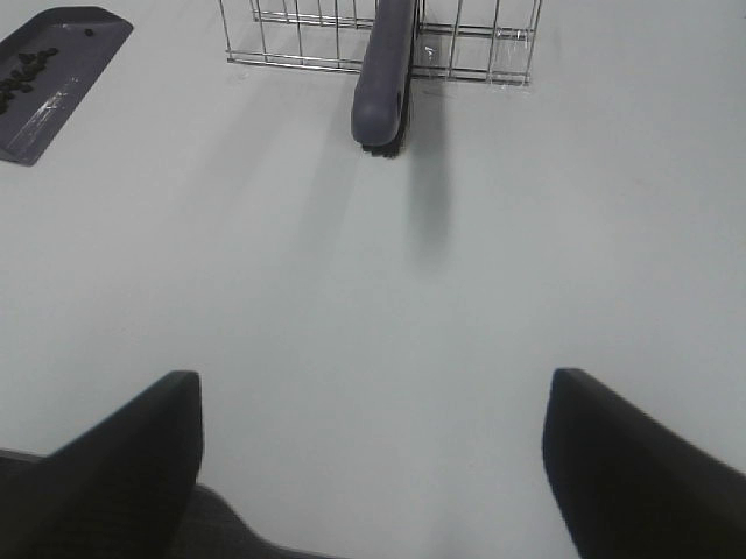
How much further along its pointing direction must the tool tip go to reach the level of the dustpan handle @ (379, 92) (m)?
0.256 m.

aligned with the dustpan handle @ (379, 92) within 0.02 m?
No.

